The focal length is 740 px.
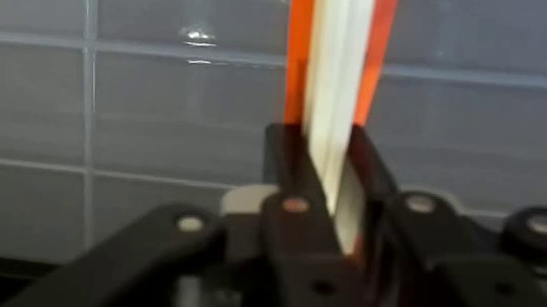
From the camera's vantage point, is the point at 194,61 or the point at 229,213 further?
the point at 194,61

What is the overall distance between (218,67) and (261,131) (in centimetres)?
6.0

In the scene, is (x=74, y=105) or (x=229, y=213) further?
(x=74, y=105)

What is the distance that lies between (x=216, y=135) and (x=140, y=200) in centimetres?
8.6

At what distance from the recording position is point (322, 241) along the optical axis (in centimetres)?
11.7

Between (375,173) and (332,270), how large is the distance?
45 mm

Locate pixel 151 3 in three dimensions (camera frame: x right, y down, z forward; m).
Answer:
(-0.089, -0.109, 0.528)

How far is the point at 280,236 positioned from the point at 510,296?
0.034 metres

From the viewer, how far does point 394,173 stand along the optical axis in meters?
0.579

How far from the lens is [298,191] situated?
0.435 ft

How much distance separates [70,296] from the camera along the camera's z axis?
3.93 inches

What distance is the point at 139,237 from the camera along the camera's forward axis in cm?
11.4

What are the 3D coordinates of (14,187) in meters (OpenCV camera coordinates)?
(-0.214, 0.029, 0.595)

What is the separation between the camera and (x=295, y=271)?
0.338ft

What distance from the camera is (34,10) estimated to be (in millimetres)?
533

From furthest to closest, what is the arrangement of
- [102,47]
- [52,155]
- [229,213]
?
1. [52,155]
2. [102,47]
3. [229,213]

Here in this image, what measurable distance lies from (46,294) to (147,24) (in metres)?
0.453

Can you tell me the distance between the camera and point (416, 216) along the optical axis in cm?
12.8

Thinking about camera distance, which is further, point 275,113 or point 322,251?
point 275,113

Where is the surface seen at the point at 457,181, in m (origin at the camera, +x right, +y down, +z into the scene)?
(0.135, 0.019, 0.579)

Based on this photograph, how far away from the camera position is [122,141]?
0.574 meters

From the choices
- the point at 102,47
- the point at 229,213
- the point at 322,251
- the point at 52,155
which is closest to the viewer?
the point at 322,251

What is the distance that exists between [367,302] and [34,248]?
56.6 centimetres
